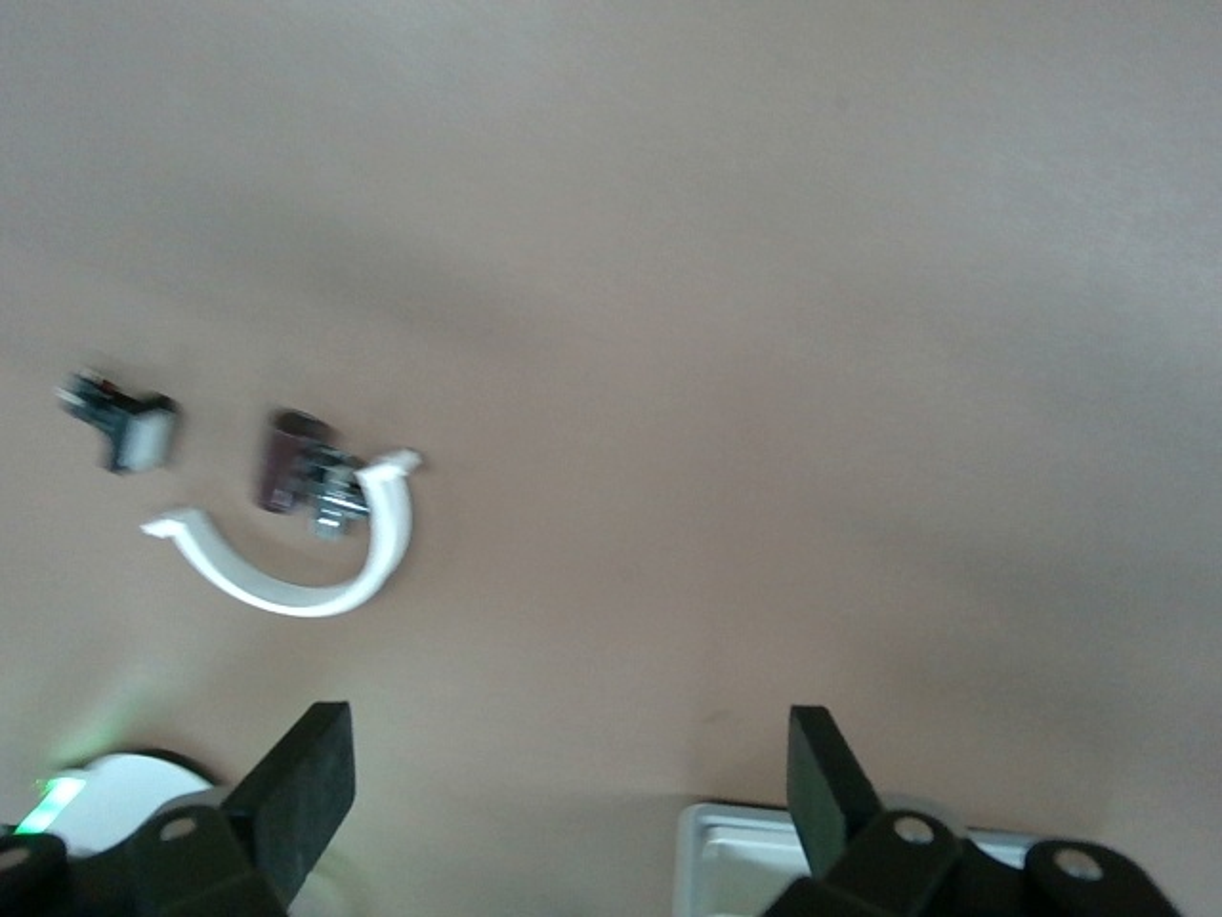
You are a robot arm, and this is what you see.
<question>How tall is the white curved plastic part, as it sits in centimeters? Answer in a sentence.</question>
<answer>I'd say 2.3 cm.</answer>
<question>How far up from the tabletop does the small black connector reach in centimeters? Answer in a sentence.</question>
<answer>I'd say 2.9 cm.</answer>
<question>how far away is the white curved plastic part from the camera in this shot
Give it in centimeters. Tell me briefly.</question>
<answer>Roughly 45.1 cm.</answer>
